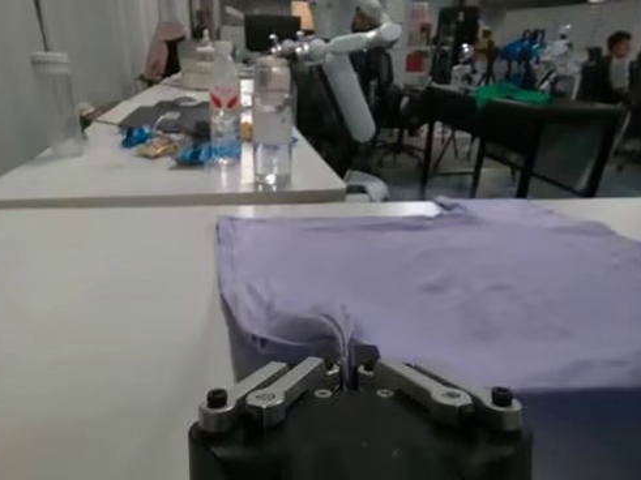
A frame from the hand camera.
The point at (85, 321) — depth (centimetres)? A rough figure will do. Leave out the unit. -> 39
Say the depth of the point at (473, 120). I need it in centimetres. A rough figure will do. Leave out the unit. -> 248
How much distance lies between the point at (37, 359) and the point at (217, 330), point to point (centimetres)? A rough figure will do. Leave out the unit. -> 14
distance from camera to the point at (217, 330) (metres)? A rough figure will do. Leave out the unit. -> 0.38
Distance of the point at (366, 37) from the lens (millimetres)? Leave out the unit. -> 1874
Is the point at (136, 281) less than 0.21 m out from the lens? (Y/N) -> N
